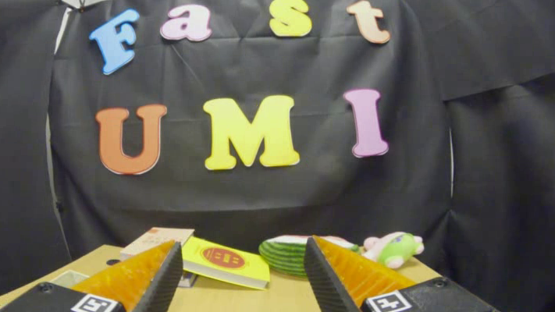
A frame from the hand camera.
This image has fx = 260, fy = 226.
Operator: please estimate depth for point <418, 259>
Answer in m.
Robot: 0.964 m.
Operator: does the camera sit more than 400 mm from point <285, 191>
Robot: Yes.
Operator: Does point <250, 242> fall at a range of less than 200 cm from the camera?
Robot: Yes.
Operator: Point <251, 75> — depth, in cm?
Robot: 91.5 cm.
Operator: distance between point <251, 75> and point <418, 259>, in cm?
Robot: 117.4 cm.
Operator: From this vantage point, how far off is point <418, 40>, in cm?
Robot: 95.6 cm.
